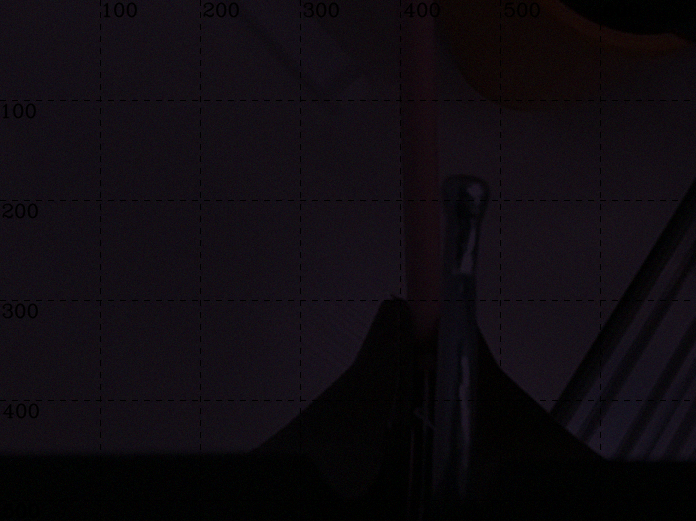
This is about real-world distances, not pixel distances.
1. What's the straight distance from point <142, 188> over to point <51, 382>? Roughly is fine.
Somewhere around 12 cm.
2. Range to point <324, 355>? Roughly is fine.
The depth is 49 cm.
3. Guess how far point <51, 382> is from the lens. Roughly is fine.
Point <51, 382> sits about 46 cm away.
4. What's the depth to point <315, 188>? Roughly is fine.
The camera is 50 cm from point <315, 188>.
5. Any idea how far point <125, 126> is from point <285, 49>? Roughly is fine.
Roughly 11 cm.
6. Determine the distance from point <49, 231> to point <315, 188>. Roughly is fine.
It comes to 16 cm.
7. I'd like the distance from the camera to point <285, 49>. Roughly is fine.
That's 49 cm.
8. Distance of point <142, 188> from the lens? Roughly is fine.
Around 49 cm.
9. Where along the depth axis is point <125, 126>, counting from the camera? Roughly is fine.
Its depth is about 49 cm.
